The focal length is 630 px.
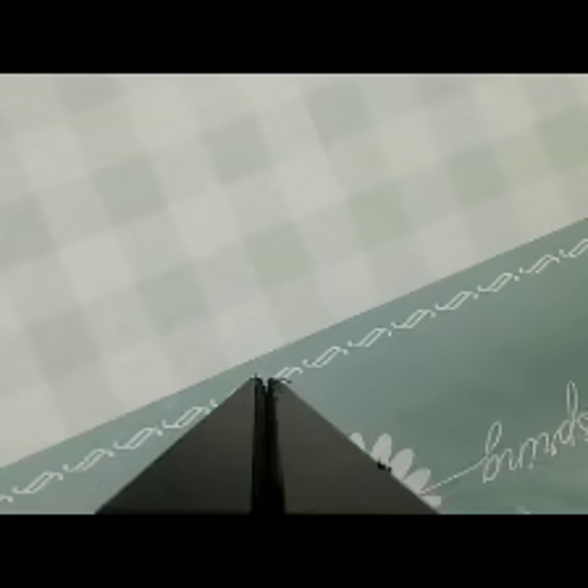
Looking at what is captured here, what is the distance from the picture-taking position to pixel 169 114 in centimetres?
42.0

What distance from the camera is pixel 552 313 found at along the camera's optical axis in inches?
18.08

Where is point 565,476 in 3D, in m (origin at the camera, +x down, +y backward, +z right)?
(0.126, -0.458, 0.212)

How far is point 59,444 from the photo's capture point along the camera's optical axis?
1.337 ft

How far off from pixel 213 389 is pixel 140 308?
0.073m

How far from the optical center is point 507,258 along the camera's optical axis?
45.5 centimetres

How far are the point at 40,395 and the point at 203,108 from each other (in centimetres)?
21.7

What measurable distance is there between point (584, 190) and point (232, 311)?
0.898 feet

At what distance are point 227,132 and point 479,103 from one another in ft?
0.599

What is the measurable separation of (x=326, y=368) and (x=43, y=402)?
0.188 meters

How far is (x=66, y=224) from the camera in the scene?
409 millimetres

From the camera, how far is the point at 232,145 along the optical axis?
16.74 inches

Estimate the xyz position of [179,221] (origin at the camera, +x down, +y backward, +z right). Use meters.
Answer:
(-0.055, -0.420, -0.062)

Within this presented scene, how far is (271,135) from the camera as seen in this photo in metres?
0.429

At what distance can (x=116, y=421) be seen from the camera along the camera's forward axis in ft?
1.356

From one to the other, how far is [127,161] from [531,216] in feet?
0.945

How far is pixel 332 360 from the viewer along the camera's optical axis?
434 mm

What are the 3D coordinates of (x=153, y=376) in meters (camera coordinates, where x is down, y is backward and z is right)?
(0.048, -0.416, -0.079)
